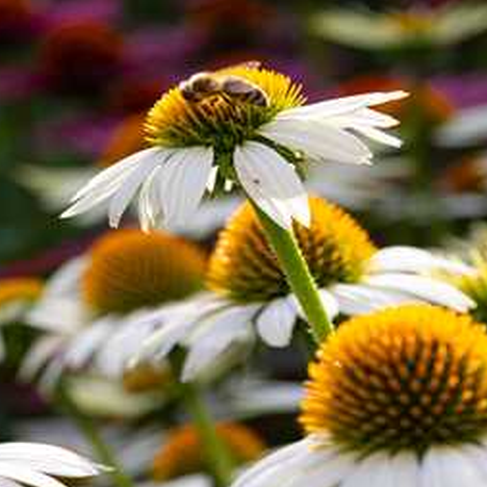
Tell me the distance from the viewpoint to the white coneflower near (270, 293).

53.3 centimetres

Tell me the distance from the camera to the flower stem near (297, 276).

46.0 centimetres

